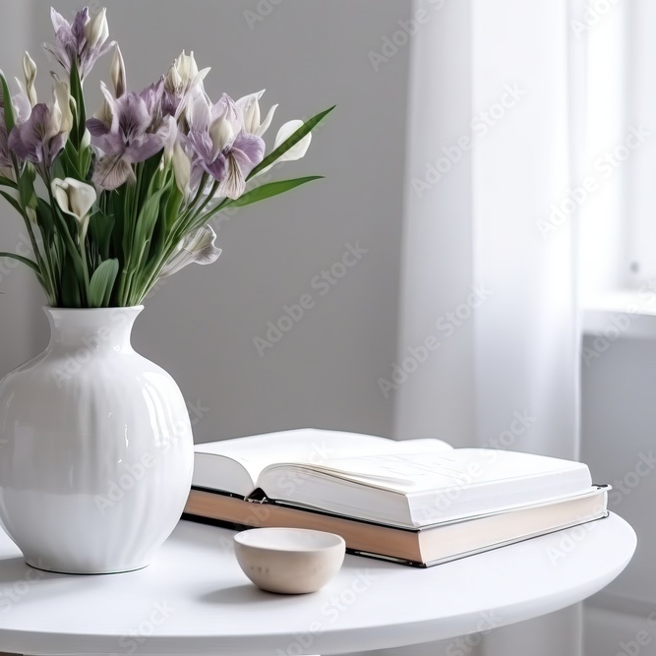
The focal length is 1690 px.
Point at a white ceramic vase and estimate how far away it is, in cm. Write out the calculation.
Location: (89, 448)
Opposite edges: (85, 572), (90, 311)
Size in the image = √((90 - 85)² + (572 - 311)²) = 261 px
Actual size ≈ 21.1 cm
Depth = focal length · actual size / size in the image = 1690 · 21.1 / 261 = 136.6 cm
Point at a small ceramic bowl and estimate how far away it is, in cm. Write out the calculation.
Location: (289, 558)
Opposite edges: (236, 556), (341, 561)
Size in the image = √((341 - 236)² + (561 - 556)²) = 105 px
Actual size ≈ 8.3 cm
Depth = focal length · actual size / size in the image = 1690 · 8.3 / 105 = 133.6 cm
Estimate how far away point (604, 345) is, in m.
1.90
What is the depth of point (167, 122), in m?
1.33
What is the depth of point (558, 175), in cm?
184.5
